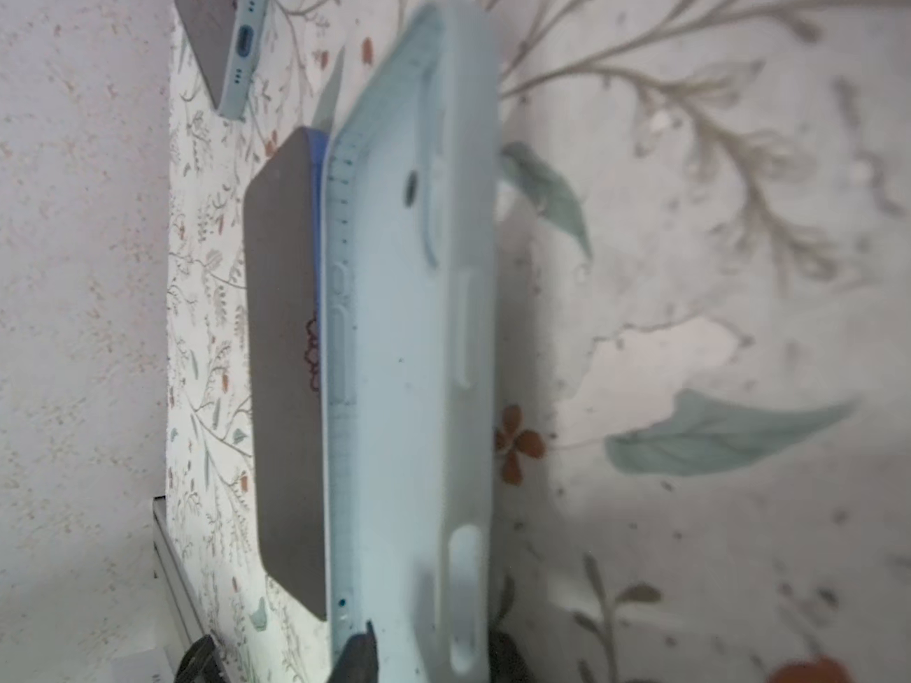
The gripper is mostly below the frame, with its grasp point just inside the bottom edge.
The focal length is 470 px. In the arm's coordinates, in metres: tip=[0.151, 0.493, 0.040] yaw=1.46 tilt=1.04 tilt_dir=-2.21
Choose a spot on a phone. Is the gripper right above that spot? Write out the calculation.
Phone: at (223, 12)
Where the gripper would land: (481, 638)
Offset right in the picture ≈ -0.148 m
Offset up in the picture ≈ 0.208 m
Picture right, in the arm's axes = (cos(yaw), sin(yaw)) = (cos(1.46), sin(1.46)) = (0.111, 0.994)
Picture up, in the arm's axes = (-sin(yaw), cos(yaw)) = (-0.994, 0.111)
Move = offset right × picture right + offset up × picture up = -0.148 × (0.111, 0.994) + 0.208 × (-0.994, 0.111) = (-0.223, -0.124) m
New position = tip + move = (0.151, 0.493) + (-0.223, -0.124) = (-0.072, 0.369) m
Length of the move = √((-0.223)² + (-0.124)²) = 0.255 m
Lined up (within 0.02 m)? 0.255 ≥ 0.02, so no
